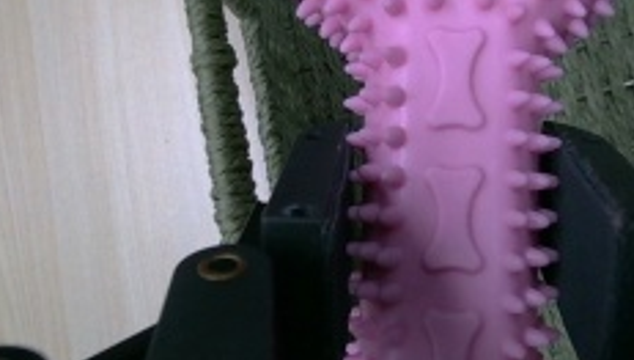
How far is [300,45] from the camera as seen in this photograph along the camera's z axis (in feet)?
0.90

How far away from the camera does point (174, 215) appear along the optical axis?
29.2 centimetres

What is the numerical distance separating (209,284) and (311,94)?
21.1cm

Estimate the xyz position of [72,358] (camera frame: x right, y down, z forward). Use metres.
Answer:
(-0.111, 0.081, 0.298)

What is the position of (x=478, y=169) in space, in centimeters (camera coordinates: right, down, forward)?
(2.1, -0.1, 7.6)

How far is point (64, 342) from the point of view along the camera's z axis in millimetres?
300

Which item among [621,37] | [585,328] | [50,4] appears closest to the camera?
[585,328]

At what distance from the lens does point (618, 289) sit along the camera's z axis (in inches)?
2.64

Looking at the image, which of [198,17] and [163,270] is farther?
[163,270]

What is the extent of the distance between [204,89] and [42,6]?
0.21 meters

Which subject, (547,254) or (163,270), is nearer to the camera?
(547,254)

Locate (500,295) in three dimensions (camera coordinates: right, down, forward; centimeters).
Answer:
(2.3, 1.4, 7.4)

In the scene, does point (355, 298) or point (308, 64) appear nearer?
point (355, 298)

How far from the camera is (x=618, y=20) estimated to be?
240mm

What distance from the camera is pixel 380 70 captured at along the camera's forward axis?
0.263 ft

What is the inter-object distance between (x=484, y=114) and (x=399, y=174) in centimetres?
1.4

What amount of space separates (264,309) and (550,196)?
0.05 m

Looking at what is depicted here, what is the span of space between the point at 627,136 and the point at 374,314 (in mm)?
201

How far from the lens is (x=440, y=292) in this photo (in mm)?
76

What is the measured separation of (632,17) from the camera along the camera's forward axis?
23.8 cm

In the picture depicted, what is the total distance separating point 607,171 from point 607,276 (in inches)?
0.57

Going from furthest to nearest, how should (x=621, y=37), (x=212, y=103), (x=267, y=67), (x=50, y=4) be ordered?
1. (x=50, y=4)
2. (x=621, y=37)
3. (x=267, y=67)
4. (x=212, y=103)

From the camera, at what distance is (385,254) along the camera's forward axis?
0.255 feet
